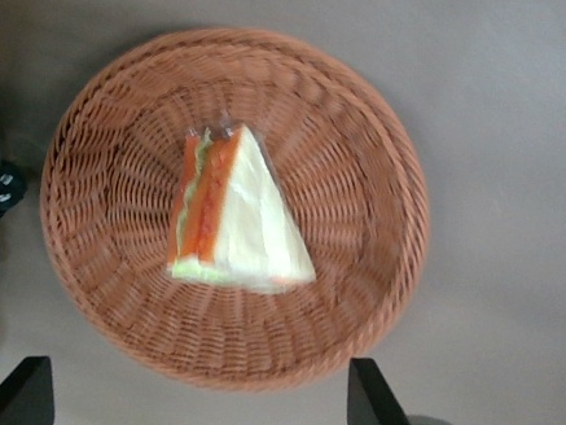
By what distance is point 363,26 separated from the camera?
14.67 inches

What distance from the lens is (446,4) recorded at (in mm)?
366

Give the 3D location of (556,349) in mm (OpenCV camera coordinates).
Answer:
(241, 121, 467)

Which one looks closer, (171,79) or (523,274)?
(171,79)

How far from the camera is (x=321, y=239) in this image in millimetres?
420

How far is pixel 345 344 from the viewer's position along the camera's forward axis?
1.354 feet

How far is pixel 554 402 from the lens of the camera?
0.488 metres

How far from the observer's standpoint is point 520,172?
410 mm

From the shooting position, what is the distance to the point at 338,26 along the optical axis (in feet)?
1.224

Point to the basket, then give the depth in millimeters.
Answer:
(342, 134), 390 millimeters

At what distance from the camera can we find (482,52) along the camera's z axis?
1.238ft

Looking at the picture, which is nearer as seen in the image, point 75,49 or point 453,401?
point 75,49

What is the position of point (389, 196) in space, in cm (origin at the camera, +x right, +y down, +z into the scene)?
(7.8, -1.2, 38.0)

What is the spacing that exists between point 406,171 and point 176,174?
0.175 metres

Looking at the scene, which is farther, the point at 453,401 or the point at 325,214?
the point at 453,401

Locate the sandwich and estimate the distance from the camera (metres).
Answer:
(241, 217), 0.325 metres

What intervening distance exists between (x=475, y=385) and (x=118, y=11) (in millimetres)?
452

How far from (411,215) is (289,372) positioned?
0.557 feet

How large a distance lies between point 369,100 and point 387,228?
108 mm
